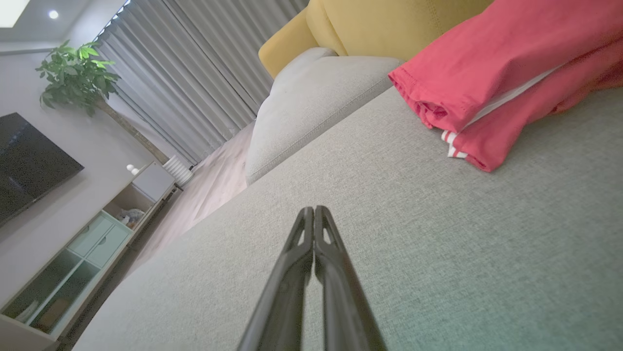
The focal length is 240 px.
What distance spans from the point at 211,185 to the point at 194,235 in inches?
81.76

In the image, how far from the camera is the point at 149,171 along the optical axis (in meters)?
2.721

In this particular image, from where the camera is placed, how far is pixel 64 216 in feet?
6.631

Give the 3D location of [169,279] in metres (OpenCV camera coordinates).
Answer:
(-0.216, 0.128, 0.358)

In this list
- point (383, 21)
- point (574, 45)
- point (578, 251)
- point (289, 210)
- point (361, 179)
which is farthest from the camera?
point (383, 21)

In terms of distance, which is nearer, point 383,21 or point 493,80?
point 493,80

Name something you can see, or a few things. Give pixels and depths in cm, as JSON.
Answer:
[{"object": "potted plant", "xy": [75, 73], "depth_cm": 247.9}, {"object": "cabinet", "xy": [93, 243], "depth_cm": 184.4}, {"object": "garment", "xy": [491, 73], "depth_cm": 16.0}]

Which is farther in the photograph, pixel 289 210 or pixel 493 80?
pixel 289 210

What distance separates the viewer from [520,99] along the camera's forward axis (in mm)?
162

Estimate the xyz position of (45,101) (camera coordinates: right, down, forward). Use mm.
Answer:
(-2806, -989, 2371)

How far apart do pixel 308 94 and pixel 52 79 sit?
11.107 ft

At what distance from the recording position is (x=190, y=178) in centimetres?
335.8

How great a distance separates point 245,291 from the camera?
23.1 centimetres

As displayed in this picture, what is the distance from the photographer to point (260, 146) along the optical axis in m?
0.720

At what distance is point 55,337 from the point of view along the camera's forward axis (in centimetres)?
140.6

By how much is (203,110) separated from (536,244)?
410.4 cm

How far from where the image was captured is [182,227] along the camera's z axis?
6.384 feet

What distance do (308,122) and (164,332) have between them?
53.1 cm
